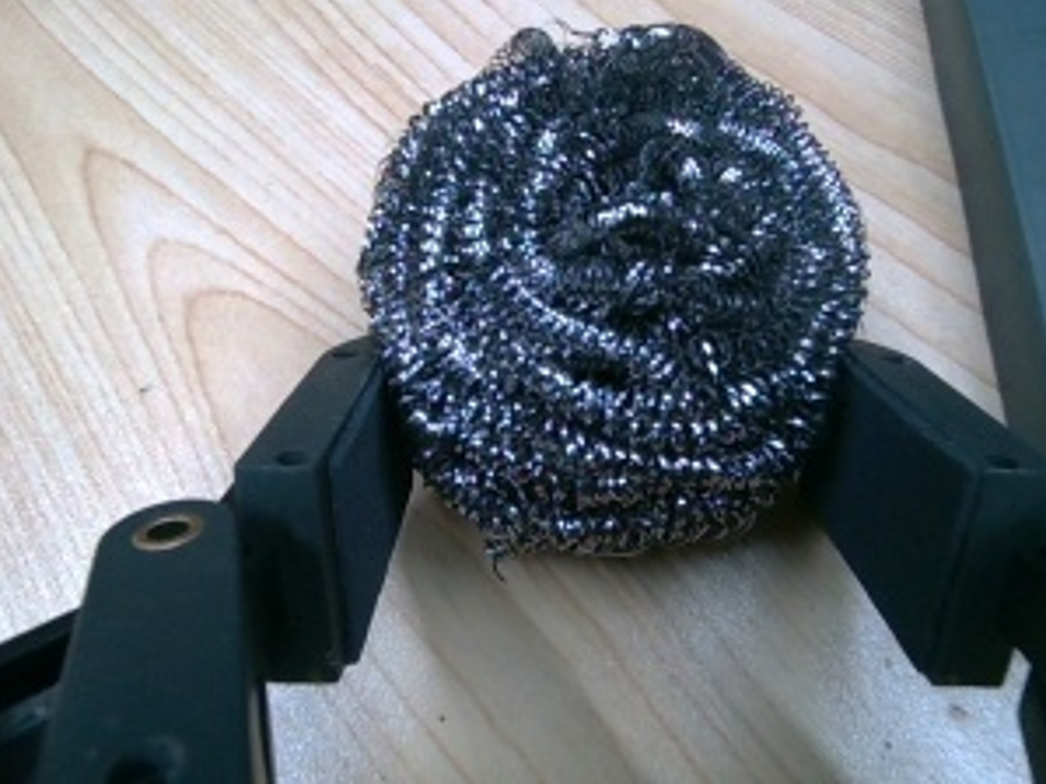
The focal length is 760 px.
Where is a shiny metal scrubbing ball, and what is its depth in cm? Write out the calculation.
Location: (613, 264)
Edge pixels: (366, 303), (862, 276)
Apparent size = √((862 - 366)² + (303 - 276)²) = 497 px
Physical size ≈ 5.7 cm
Distance = focal length · physical size / apparent size = 760 · 5.7 / 497 = 8.7 cm
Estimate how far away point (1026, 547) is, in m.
0.07
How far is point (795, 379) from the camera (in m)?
0.08
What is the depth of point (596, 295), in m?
0.08
